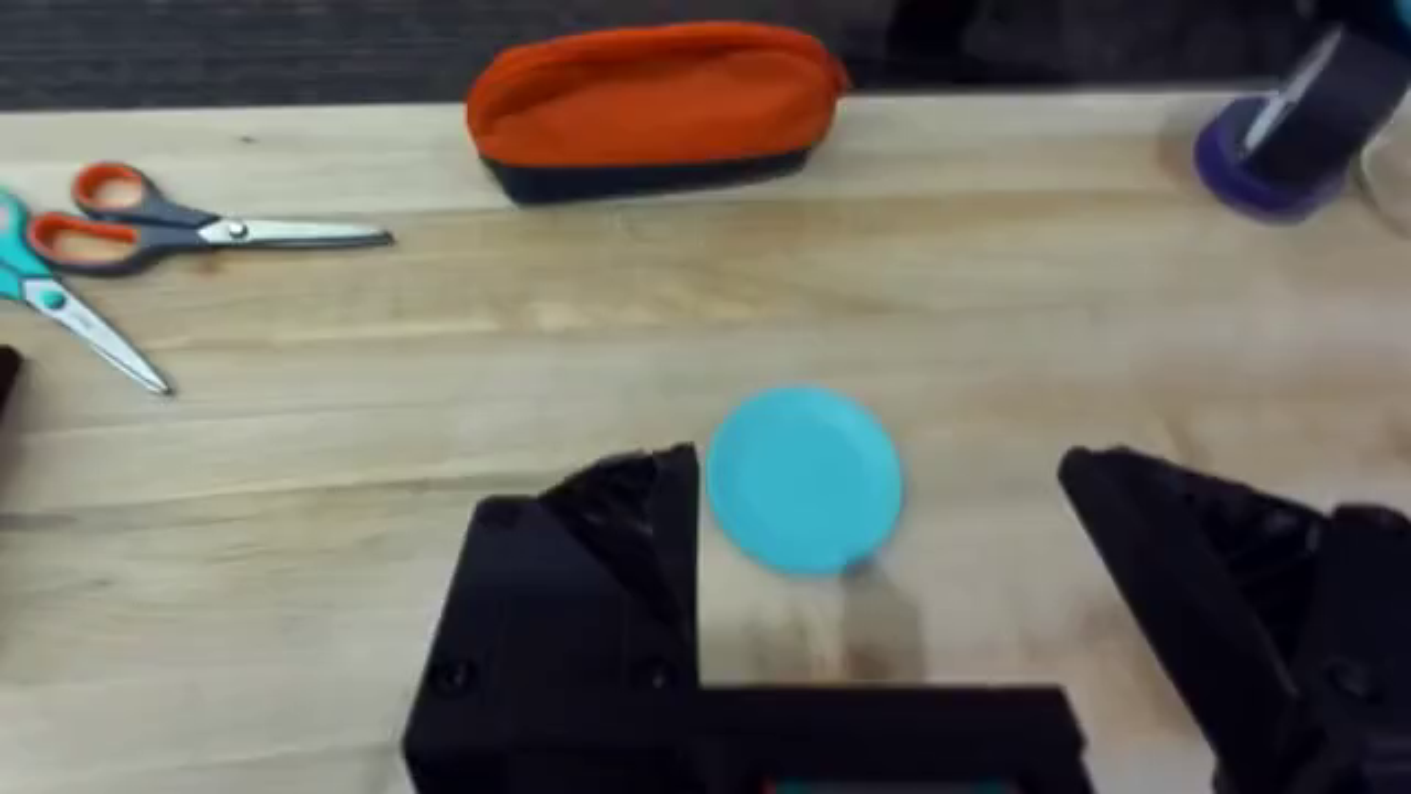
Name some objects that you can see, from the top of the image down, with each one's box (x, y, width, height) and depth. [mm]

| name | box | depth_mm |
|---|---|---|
| orange pencil case | [467, 22, 382, 181] | 499 |
| black tape roll | [1239, 29, 172, 163] | 505 |
| purple tape roll | [1195, 97, 150, 126] | 573 |
| orange-handled scissors | [26, 163, 366, 115] | 506 |
| turquoise round lid | [706, 386, 198, 187] | 474 |

